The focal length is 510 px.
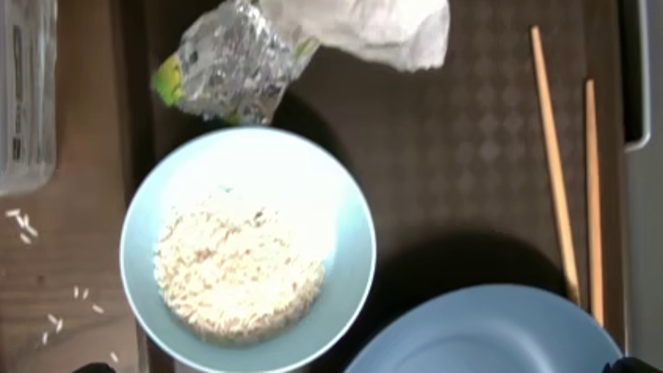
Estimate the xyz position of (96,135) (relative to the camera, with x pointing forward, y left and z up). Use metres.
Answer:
(0.277, 0.123, 0.027)

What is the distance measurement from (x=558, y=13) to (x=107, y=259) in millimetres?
309

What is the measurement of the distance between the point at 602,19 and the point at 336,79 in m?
0.182

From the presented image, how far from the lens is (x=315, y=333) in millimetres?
261

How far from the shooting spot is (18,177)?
0.742ft

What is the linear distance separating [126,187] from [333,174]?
0.372 feet

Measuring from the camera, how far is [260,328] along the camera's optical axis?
0.270 meters

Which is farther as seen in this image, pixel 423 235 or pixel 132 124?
pixel 423 235

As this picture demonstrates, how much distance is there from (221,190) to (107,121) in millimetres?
70

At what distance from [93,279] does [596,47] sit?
0.335 metres

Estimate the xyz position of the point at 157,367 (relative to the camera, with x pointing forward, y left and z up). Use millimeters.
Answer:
(282, 95, -100)

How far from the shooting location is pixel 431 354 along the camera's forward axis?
0.995ft

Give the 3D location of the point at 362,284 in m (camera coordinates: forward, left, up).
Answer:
(0.255, -0.016, -0.049)

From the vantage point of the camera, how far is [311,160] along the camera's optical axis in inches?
10.03

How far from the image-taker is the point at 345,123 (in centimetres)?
29.9

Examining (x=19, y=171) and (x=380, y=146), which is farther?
(x=380, y=146)

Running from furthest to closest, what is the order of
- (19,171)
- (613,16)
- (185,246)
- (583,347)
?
(613,16) > (583,347) > (185,246) > (19,171)

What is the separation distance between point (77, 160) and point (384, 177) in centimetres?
16.7

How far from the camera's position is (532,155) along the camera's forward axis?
319mm

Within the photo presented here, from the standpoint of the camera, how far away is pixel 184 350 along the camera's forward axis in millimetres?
243

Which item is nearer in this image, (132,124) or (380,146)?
(132,124)

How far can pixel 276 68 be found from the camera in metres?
0.267

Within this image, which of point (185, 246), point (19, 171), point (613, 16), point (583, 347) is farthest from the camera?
point (613, 16)
